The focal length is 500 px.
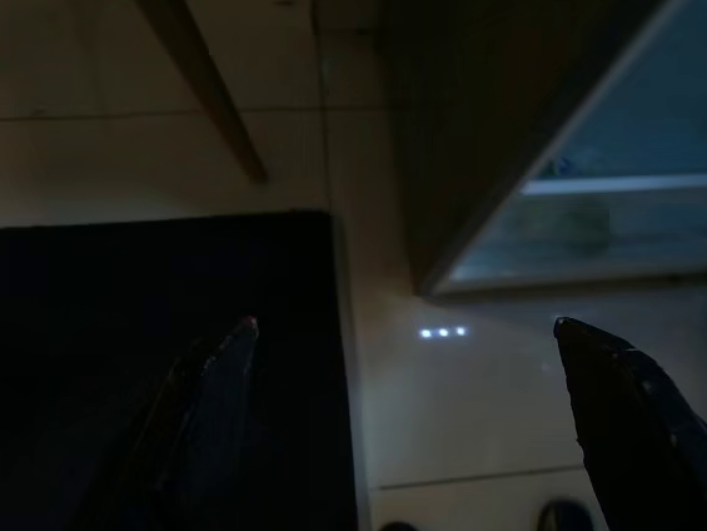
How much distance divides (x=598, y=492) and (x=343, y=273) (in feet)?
2.047

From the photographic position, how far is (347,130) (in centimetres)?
78.9

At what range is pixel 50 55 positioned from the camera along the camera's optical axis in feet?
2.782

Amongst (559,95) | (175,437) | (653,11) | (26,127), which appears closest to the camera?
(175,437)

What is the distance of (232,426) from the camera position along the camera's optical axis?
91 millimetres

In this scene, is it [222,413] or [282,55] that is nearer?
[222,413]

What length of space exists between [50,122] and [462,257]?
2.345 feet

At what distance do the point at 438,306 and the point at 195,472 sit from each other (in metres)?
0.638

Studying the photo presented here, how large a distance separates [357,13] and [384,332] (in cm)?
52.4

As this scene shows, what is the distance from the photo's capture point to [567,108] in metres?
0.273

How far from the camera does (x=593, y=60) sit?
240mm

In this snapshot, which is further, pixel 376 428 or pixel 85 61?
pixel 85 61

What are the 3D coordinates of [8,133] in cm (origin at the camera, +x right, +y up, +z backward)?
(-55.9, 21.3, -82.4)

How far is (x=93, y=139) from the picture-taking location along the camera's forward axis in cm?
81.7

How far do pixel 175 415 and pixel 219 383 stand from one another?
0.013 m

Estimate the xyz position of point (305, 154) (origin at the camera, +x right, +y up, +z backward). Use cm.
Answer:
(-7.2, 16.9, -77.1)

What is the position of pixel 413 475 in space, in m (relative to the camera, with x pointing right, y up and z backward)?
(0.077, -0.270, -0.635)

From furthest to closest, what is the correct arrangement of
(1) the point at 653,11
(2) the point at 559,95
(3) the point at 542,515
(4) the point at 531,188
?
(3) the point at 542,515
(4) the point at 531,188
(2) the point at 559,95
(1) the point at 653,11

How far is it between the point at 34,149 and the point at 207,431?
2.991 ft

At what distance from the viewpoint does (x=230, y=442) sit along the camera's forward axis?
89mm

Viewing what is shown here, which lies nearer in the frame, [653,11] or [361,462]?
[653,11]

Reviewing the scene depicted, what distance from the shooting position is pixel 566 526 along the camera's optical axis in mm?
608

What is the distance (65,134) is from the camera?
0.821 m
